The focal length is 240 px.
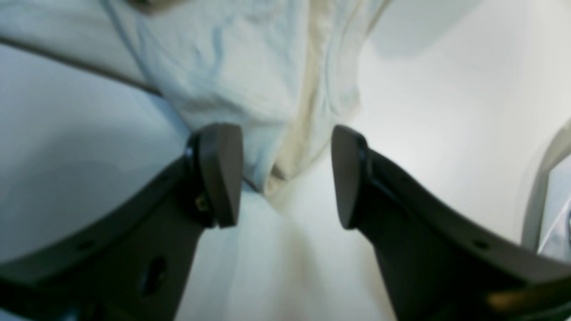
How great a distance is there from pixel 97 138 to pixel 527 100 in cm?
38.1

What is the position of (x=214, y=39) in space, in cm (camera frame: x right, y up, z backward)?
(-5.1, 8.6, -17.2)

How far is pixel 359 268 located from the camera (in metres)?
0.200

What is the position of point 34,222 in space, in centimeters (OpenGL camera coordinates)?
(-16.1, -3.9, -15.3)

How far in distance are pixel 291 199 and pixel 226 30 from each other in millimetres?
132

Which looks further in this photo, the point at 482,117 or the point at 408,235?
the point at 482,117

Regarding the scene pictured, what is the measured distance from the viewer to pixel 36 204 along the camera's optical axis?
0.505ft

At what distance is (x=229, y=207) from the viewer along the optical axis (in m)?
0.091

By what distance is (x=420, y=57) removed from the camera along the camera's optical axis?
21.6 cm

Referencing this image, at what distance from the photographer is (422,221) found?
61 mm

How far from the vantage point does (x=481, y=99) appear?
23.0 cm

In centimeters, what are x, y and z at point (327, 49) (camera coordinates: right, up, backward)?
(3.3, 9.0, -19.6)

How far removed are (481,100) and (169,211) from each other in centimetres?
27.9

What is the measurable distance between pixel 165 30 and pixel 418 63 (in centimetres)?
20.6

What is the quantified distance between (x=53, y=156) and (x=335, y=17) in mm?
227

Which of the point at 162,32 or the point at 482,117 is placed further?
the point at 482,117

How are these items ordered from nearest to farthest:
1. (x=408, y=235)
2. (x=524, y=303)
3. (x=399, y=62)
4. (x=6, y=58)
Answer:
(x=524, y=303) → (x=408, y=235) → (x=6, y=58) → (x=399, y=62)

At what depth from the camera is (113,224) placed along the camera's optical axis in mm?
60

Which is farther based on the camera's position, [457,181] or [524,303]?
[457,181]

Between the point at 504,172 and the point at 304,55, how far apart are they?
224 mm

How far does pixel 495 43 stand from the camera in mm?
236

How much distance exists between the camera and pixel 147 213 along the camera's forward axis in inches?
2.53

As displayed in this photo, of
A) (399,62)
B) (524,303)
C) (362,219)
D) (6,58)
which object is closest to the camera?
(524,303)
